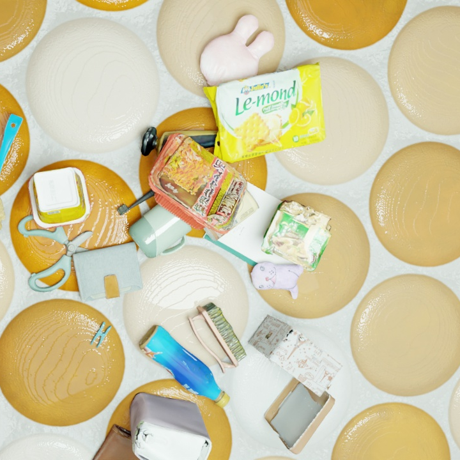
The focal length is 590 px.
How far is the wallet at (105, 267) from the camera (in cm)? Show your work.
Endpoints: (76, 278), (139, 266)
Real size ≈ 13.1 cm
Size in the image = sqrt((139 - 76)^2 + (278 - 266)^2) = 64 px
Distance from the camera = focal length * real size / size in the image = 590 * 13.1 / 64 = 120.8 cm
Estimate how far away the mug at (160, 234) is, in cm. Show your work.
Endpoints: (143, 253), (183, 220)
Real size ≈ 10.4 cm
Size in the image = sqrt((183 - 143)^2 + (253 - 220)^2) = 52 px
Distance from the camera = focal length * real size / size in the image = 590 * 10.4 / 52 = 118.0 cm
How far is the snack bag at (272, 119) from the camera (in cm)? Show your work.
Endpoints: (217, 125), (321, 102)
Real size ≈ 21.5 cm
Size in the image = sqrt((321 - 217)^2 + (125 - 102)^2) = 107 px
Distance from the camera = focal length * real size / size in the image = 590 * 21.5 / 107 = 118.6 cm
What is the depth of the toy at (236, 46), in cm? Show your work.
Endpoints: (206, 83), (271, 32)
Real size ≈ 16.6 cm
Size in the image = sqrt((271 - 206)^2 + (83 - 32)^2) = 83 px
Distance from the camera = focal length * real size / size in the image = 590 * 16.6 / 83 = 118.0 cm
